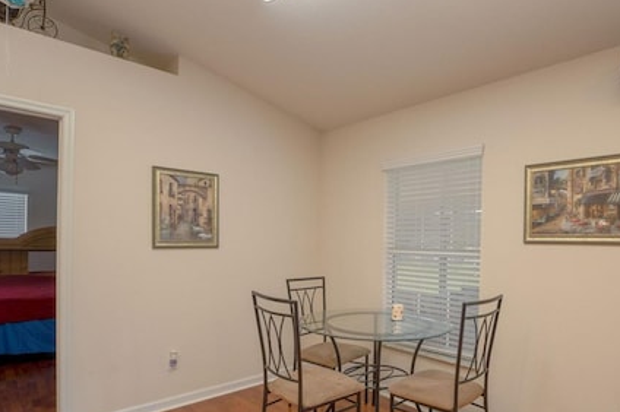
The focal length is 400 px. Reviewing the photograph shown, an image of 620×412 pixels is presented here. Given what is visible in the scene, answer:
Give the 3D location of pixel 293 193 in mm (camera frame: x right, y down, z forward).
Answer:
(-138, -109, 4050)

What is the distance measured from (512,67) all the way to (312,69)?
143 centimetres

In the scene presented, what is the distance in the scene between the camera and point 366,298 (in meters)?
3.56

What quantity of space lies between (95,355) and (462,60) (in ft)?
10.4

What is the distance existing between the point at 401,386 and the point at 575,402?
1038 millimetres

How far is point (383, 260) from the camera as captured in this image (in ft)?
11.3

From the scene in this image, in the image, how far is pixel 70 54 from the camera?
301 cm

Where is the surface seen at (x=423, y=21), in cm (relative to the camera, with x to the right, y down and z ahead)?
(67, -106, 236)

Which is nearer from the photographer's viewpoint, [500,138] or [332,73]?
[500,138]

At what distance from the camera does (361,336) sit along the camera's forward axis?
7.48 ft

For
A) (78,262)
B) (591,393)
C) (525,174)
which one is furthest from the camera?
(78,262)

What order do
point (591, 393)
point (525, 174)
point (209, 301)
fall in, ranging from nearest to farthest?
point (591, 393), point (525, 174), point (209, 301)

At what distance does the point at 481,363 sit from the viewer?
2353 millimetres

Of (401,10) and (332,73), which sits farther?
(332,73)

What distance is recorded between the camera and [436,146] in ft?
10.1

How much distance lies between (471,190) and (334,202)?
5.01ft

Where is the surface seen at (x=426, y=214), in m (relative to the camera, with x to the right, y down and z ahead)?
(0.95, 0.07, 3.16)

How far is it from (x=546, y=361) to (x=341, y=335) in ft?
4.26

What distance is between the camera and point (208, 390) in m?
3.38

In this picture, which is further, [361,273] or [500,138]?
[361,273]

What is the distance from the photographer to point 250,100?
3.82 meters

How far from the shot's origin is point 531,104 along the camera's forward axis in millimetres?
2489

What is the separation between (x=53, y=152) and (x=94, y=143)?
3.50 m
